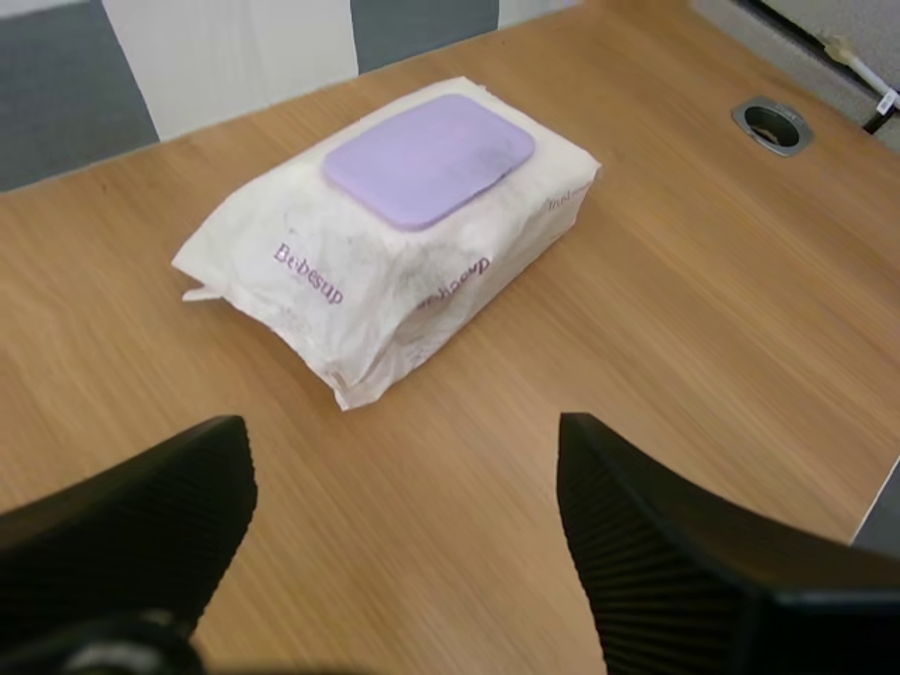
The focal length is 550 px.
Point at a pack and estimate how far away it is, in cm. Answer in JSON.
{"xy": [381, 281], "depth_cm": 25.0}
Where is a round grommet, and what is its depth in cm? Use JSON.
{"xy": [769, 124], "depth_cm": 50.7}
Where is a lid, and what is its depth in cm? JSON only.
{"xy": [429, 158], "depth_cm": 27.7}
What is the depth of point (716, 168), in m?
0.45
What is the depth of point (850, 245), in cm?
43.5
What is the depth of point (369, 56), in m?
0.42
